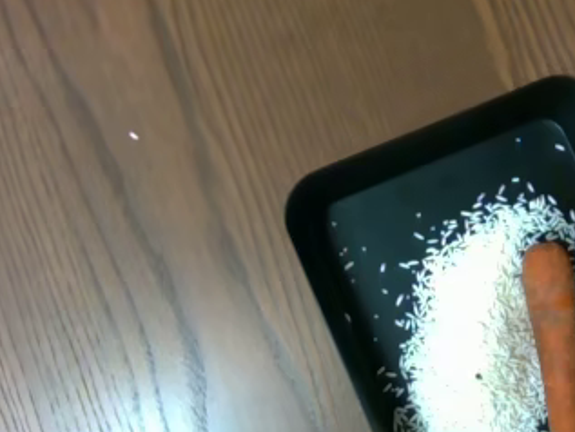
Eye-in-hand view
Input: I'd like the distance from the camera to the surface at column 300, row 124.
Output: Around 37 centimeters.
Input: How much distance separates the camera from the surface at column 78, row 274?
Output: Around 37 centimeters.
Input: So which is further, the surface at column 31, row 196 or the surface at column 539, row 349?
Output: The surface at column 31, row 196.
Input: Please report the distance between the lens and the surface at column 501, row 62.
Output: Around 36 centimeters.
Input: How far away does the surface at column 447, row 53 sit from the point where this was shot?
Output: Around 37 centimeters.
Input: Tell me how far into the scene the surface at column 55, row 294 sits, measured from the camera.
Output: Around 37 centimeters.
